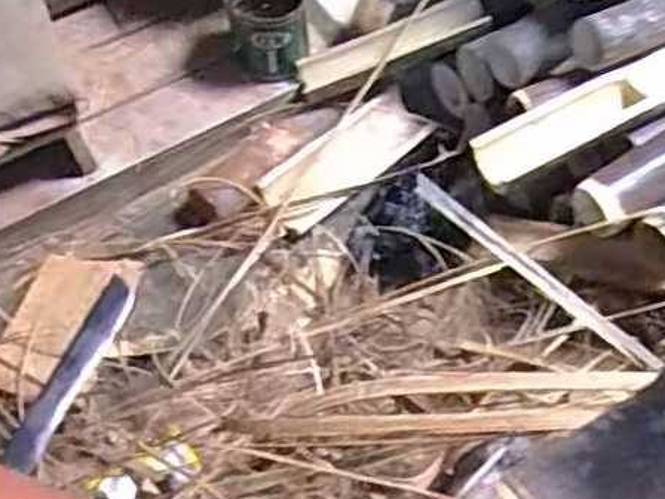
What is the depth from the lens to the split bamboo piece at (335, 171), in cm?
103.6
